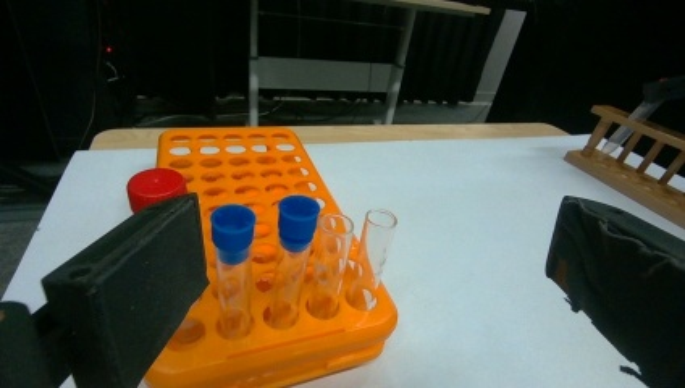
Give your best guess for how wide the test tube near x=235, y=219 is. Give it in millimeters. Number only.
13
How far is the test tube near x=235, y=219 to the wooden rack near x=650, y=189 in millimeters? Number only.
537
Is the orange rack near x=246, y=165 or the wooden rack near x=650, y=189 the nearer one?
orange rack
